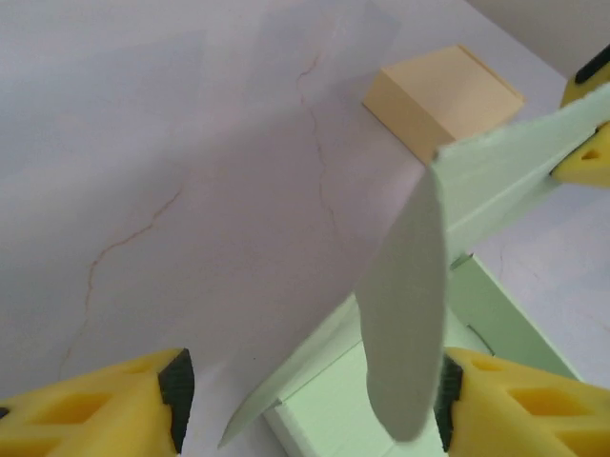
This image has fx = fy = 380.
The spot at pixel [29, 365] sits 16.9 cm from the camera.
The spot at pixel [14, 56] sits 25.8 cm from the camera.
The spot at pixel [252, 28] sits 37.4 cm from the camera.
The spot at pixel [241, 141] sits 28.7 cm from the camera.
The spot at pixel [48, 54] sits 26.9 cm from the camera.
The spot at pixel [482, 71] sits 40.3 cm from the camera.
As the crow flies, the spot at pixel [48, 54] to the spot at pixel [482, 71] is 40.5 cm.
The camera is separated from the spot at pixel [409, 89] by 33.1 cm.
